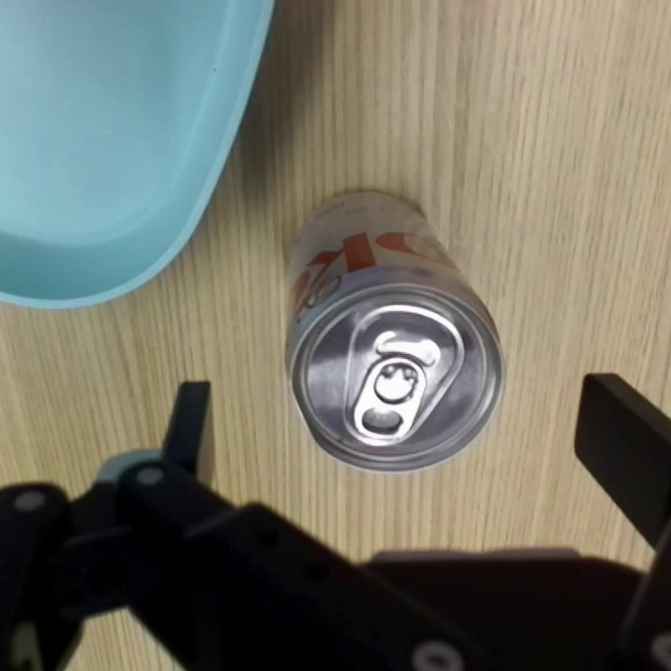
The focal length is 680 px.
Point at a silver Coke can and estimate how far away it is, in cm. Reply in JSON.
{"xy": [392, 341], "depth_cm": 16.4}
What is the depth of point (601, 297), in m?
0.27
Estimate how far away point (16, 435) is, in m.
0.31
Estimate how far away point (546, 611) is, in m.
0.08
